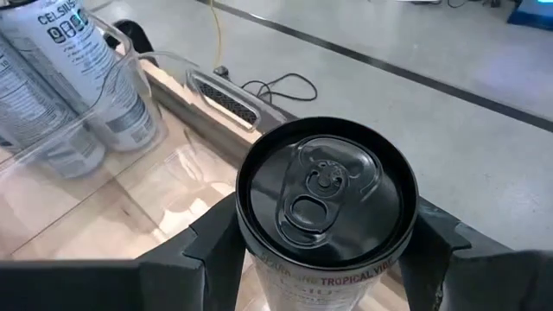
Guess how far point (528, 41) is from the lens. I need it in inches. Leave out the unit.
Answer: 65.4
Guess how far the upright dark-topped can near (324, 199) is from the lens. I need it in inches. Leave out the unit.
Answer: 3.2
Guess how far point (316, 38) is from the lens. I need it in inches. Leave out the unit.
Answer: 74.0
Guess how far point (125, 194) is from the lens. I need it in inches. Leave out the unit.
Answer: 11.1
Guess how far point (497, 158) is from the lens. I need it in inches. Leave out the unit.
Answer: 47.4
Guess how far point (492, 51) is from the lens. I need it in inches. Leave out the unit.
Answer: 64.4
